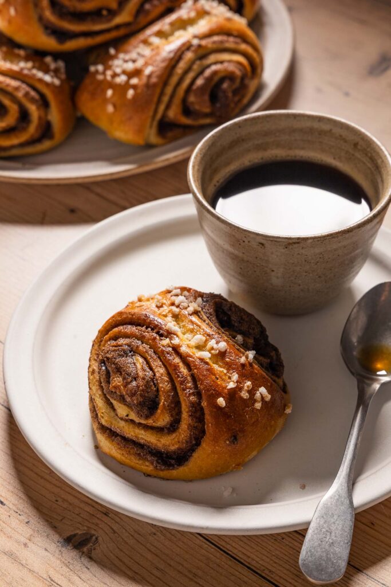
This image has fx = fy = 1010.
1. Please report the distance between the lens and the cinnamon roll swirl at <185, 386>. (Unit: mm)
About 415 millimeters.
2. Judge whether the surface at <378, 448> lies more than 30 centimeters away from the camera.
Yes
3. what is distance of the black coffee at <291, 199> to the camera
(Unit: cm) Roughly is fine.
Roughly 49 centimeters from the viewpoint.
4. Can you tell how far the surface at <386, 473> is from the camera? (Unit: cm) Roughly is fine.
Roughly 41 centimeters.
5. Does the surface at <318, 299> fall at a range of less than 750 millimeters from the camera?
Yes
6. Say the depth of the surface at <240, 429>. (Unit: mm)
417 millimeters from the camera.
